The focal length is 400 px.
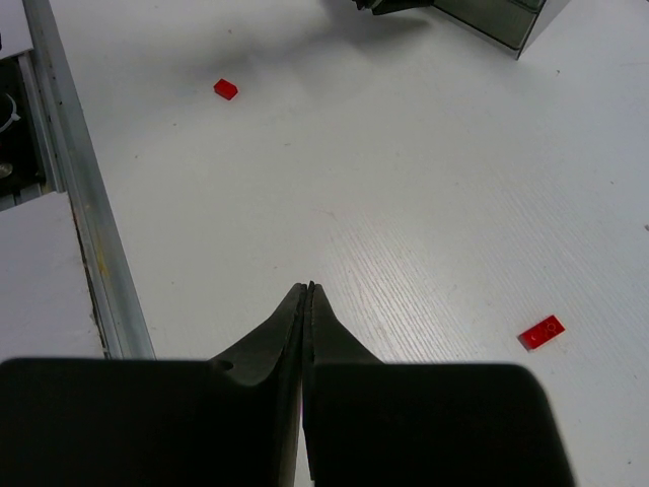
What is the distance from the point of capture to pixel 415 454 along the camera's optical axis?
29 millimetres

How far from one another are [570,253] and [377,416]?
41.9 cm

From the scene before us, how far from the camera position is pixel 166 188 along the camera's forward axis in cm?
43.1

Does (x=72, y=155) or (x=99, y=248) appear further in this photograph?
(x=72, y=155)

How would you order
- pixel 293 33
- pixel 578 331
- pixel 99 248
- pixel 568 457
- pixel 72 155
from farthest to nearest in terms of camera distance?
pixel 293 33
pixel 72 155
pixel 99 248
pixel 578 331
pixel 568 457

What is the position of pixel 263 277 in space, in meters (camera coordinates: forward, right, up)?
(0.387, -0.060, -0.027)

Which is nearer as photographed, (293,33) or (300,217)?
(300,217)

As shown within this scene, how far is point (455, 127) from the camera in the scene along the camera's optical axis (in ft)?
1.448

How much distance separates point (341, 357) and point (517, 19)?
0.508 m

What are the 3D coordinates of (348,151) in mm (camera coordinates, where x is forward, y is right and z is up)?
(436, 26, 107)

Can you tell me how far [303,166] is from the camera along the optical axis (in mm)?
432

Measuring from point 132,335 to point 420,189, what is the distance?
12.55 inches

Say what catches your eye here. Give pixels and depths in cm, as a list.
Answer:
- metal rail (77,202): 43.0 cm

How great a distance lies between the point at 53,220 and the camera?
0.418 m

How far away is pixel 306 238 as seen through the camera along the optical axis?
40.0 cm

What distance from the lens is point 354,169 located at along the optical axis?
427 millimetres

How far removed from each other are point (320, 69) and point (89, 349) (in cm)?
39.7

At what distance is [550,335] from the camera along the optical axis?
342mm
